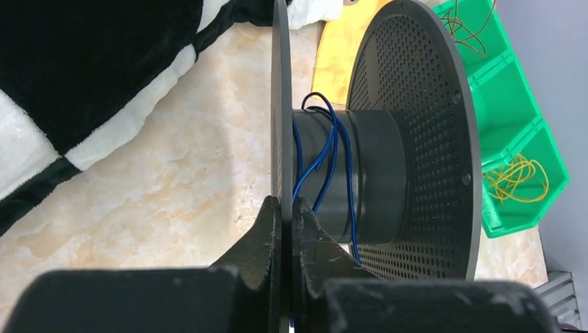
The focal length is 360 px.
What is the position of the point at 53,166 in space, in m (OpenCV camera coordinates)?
(-0.186, 0.000, 0.273)

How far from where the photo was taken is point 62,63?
0.21m

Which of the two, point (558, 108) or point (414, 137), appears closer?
point (414, 137)

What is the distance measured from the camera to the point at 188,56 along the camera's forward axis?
33.7 centimetres

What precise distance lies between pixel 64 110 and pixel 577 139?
2.677 ft

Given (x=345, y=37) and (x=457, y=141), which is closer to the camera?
(x=457, y=141)

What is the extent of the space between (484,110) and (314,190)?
0.59 meters

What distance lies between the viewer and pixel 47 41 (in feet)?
0.66

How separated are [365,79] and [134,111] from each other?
0.652 ft

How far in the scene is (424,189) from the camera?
156 millimetres

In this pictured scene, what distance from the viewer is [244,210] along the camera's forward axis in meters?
0.42

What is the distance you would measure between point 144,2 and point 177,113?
0.17 metres

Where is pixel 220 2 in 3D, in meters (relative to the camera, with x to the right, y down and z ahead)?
(-0.066, -0.148, 0.318)

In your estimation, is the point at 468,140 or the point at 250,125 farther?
the point at 250,125

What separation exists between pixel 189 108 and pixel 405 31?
0.29 m

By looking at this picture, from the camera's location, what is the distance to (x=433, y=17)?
5.97 inches

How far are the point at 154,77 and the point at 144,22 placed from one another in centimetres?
6.0

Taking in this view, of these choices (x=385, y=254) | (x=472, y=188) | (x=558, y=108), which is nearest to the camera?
(x=472, y=188)

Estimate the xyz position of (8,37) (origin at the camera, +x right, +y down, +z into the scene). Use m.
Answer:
(-0.153, -0.069, 0.186)

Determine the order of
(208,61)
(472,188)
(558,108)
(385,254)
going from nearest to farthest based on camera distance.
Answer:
(472,188) < (385,254) < (208,61) < (558,108)

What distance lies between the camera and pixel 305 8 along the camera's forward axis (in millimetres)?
420

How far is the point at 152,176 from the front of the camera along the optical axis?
0.38 metres

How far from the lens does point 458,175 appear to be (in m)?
0.13
